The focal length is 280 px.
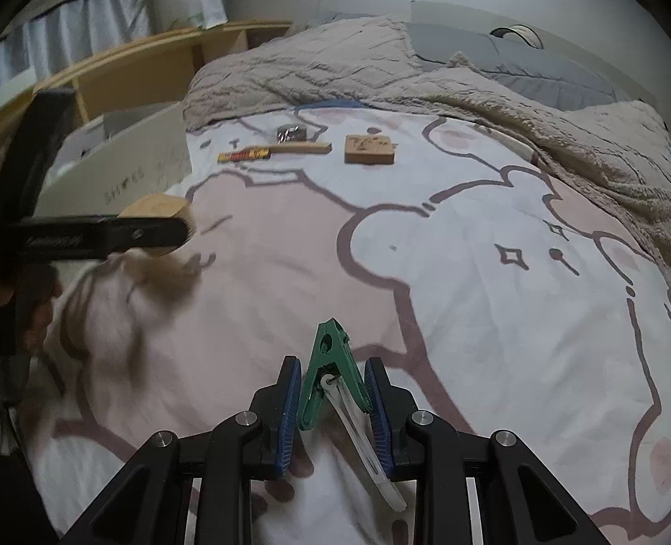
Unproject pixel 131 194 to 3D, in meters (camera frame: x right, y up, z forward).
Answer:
(-0.256, 0.104, 0.279)

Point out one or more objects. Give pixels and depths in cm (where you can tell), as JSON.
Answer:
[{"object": "block", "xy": [157, 208], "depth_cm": 16.8}, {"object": "wooden shelf", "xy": [148, 66]}]

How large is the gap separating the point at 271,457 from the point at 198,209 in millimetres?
291

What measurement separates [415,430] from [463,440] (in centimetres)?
1.6

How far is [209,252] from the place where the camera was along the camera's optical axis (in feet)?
0.751

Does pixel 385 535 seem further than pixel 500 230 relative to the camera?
No

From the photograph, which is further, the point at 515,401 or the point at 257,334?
the point at 257,334

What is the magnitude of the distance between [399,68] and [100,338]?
814 millimetres

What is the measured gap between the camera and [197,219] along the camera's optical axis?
0.273 metres

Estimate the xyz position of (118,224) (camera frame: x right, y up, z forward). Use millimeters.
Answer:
(-113, 28, 115)

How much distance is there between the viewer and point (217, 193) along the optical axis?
1.016 ft

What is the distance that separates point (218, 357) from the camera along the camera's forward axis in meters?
0.155

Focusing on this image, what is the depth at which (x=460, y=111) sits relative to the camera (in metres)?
0.412

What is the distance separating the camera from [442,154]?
13.74 inches

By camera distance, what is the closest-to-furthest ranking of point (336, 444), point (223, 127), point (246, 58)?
1. point (336, 444)
2. point (223, 127)
3. point (246, 58)

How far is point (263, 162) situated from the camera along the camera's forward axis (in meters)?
0.369

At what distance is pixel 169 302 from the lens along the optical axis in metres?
0.190

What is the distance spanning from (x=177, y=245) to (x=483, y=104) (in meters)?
0.497
